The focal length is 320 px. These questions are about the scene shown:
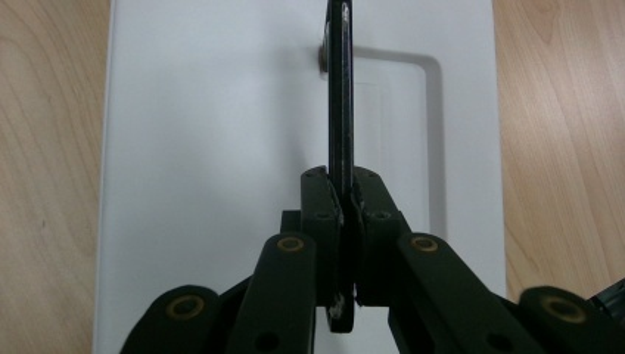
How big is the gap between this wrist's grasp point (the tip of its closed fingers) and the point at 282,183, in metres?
0.046

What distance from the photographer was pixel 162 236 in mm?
138

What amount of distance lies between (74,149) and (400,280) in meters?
0.154

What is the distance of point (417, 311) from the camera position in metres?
0.066

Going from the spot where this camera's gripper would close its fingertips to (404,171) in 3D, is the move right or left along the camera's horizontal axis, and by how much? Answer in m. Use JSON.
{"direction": "right", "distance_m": 0.041}

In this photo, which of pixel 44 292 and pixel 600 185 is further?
pixel 600 185

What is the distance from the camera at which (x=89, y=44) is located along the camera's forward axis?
0.148 metres

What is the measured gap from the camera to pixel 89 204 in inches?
5.83

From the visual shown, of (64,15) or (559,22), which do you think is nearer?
(64,15)

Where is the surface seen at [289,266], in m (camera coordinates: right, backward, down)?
(-0.005, -0.065, 0.018)

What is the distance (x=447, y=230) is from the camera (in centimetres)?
17.7

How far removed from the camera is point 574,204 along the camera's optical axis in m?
0.208

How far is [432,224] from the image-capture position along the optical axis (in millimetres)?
176

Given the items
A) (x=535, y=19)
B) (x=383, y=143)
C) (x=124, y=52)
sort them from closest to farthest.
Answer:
1. (x=124, y=52)
2. (x=383, y=143)
3. (x=535, y=19)

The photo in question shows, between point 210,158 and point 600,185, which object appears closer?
point 210,158

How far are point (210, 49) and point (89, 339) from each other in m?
0.145

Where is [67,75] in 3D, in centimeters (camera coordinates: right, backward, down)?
(-11.2, -14.6, -4.6)

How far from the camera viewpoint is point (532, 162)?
0.201 m

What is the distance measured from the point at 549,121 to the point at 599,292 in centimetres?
11.9

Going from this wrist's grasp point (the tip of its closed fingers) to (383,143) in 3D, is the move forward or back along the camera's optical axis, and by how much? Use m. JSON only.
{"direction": "forward", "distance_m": 0.057}

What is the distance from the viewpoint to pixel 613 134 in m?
0.215

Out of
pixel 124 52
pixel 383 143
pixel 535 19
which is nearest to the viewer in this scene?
pixel 124 52

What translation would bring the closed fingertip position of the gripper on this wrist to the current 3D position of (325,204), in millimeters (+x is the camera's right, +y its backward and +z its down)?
(-5, 28, 1)

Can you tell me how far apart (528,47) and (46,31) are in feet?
0.864

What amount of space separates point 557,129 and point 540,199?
0.048 meters

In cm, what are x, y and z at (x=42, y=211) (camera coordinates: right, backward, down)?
(-12.2, -14.4, 1.6)

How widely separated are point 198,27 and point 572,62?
23.1cm
